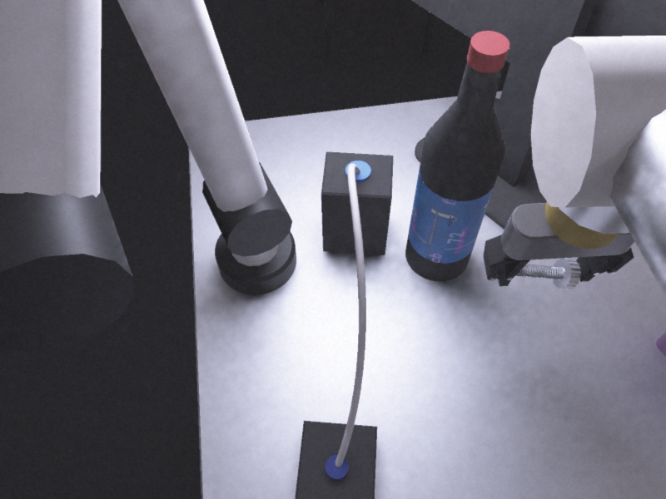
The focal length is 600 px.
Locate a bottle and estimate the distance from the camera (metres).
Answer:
[459, 168], 0.540 metres

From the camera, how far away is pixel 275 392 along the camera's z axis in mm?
624

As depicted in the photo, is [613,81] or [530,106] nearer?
[613,81]

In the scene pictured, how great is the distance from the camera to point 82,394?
5.215ft

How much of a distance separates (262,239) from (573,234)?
0.30 m

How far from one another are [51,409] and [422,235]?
1.32 metres

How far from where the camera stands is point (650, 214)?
293 millimetres

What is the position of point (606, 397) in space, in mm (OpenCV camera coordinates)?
(283, 153, 619)

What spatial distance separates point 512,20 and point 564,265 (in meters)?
0.28

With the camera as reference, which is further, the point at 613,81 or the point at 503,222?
the point at 503,222

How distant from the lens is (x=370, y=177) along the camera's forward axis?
0.64 metres

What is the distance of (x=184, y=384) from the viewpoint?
160.4cm

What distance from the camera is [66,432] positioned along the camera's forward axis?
153.3cm

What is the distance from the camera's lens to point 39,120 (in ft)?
0.85

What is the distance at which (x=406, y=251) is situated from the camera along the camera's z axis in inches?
27.82

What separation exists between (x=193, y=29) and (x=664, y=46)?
292 mm

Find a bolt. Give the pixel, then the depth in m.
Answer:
[559, 273], 0.554 m

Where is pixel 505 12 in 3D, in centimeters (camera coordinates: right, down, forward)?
(18.8, -25.9, 65.3)

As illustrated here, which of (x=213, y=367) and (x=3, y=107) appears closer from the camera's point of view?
(x=3, y=107)
